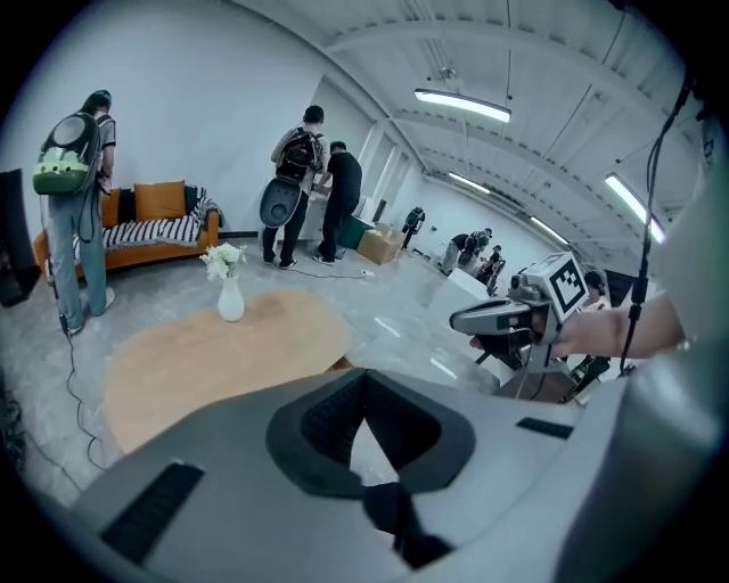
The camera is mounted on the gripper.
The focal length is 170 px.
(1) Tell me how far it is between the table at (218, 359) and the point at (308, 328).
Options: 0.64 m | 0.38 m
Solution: 0.38 m
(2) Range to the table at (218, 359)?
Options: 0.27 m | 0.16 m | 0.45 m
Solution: 0.45 m
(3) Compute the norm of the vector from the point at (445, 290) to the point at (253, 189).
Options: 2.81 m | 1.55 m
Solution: 2.81 m
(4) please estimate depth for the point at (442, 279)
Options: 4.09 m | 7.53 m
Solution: 4.09 m
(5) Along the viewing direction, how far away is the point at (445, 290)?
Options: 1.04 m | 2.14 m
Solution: 2.14 m
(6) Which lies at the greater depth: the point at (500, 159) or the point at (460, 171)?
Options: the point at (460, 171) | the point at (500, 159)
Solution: the point at (460, 171)
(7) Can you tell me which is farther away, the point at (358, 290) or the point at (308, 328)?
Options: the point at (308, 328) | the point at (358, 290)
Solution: the point at (358, 290)
